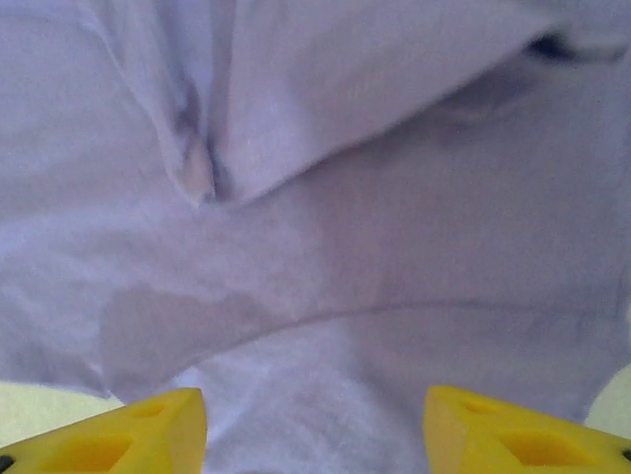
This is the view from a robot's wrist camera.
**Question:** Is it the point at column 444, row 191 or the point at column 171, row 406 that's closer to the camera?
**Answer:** point at column 171, row 406

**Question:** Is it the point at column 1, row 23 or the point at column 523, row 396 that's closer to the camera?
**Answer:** point at column 523, row 396

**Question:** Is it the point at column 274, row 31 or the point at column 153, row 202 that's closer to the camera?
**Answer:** point at column 274, row 31

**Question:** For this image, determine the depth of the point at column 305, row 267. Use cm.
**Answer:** 18.5

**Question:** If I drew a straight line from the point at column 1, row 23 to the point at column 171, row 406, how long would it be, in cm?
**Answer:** 22.7

